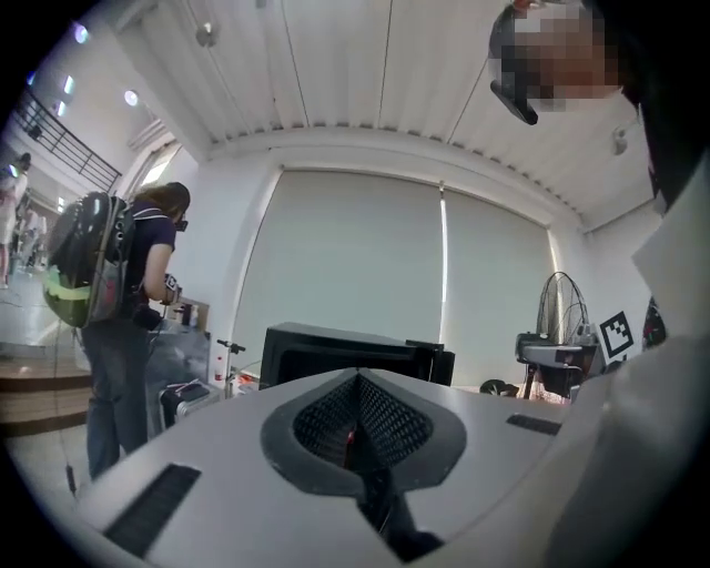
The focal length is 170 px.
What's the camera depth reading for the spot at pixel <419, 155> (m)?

1.35

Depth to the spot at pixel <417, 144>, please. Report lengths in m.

1.29

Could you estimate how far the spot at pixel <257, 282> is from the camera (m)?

1.31

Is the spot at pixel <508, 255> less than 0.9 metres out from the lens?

No.

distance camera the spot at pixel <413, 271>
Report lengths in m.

1.32

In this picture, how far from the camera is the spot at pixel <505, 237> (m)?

1.39

